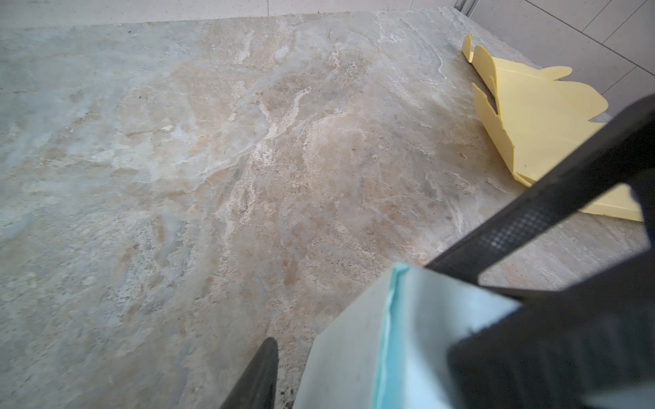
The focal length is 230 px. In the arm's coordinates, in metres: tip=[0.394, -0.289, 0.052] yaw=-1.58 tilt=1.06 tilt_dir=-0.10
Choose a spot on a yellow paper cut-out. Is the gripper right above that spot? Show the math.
Yellow paper cut-out: at (540, 125)
Where the gripper would land: (302, 358)
Offset right in the image: about 0.305 m
Offset up in the image: about 0.246 m
Image right, in the arm's axes = (cos(yaw), sin(yaw)) = (cos(-1.58), sin(-1.58)) = (-0.009, -1.000)
Image up, in the arm's axes = (-sin(yaw), cos(yaw)) = (1.000, -0.009)
Move = offset right * image right + offset up * image up = 0.305 * (-0.009, -1.000) + 0.246 * (1.000, -0.009) = (0.243, -0.307) m
Goal = tip + move = (0.394, -0.289) + (0.243, -0.307) = (0.637, -0.596) m
Distance to move = sqrt(0.243^2 + (-0.307)^2) = 0.392 m
Lined up (within 0.02 m)? 0.392 >= 0.02, so no
